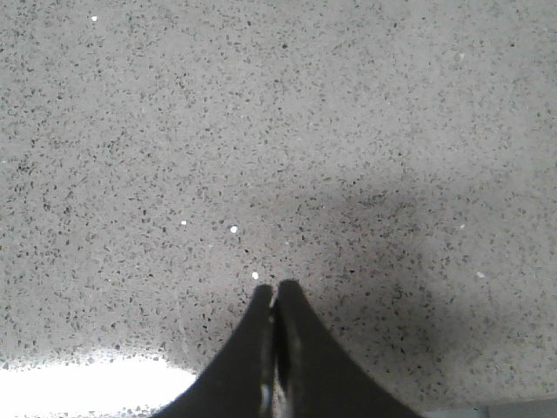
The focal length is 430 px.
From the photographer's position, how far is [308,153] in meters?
0.255

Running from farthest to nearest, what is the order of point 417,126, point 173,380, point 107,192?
point 417,126, point 107,192, point 173,380

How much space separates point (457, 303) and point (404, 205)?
6.1 centimetres

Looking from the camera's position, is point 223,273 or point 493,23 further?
point 493,23

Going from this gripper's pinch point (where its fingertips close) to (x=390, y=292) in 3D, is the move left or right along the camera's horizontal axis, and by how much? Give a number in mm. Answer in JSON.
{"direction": "right", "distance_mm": 61}

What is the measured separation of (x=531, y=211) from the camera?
0.833 feet

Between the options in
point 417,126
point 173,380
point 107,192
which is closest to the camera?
point 173,380

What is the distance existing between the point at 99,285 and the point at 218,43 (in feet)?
0.521

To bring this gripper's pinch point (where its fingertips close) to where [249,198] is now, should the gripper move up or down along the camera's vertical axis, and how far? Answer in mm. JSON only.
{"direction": "up", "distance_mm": 32}

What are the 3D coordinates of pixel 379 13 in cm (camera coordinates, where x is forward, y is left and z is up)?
(27.9, -6.7, 12.0)

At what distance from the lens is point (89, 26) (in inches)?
10.44

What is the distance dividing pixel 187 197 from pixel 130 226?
3.5 cm

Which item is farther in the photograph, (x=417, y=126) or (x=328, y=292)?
(x=417, y=126)

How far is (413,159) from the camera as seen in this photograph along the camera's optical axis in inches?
10.14

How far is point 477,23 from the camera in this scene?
11.09 inches

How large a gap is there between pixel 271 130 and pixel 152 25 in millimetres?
100

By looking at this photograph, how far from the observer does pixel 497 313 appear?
0.785ft

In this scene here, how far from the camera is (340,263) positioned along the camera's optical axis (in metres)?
0.241

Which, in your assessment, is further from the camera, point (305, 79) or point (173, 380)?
point (305, 79)

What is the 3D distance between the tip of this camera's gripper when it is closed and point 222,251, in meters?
0.126

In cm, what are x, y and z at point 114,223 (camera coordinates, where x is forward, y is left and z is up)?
(23.8, 8.9, -1.4)

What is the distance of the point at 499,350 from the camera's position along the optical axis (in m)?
0.235

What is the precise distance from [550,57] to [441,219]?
5.27 inches

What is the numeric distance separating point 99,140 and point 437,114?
0.664 ft

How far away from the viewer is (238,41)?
26.9 centimetres

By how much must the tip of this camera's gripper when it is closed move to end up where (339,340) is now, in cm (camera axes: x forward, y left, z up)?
(11.4, -3.1, -4.4)

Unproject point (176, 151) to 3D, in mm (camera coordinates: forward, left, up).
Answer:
(250, 58, 27)
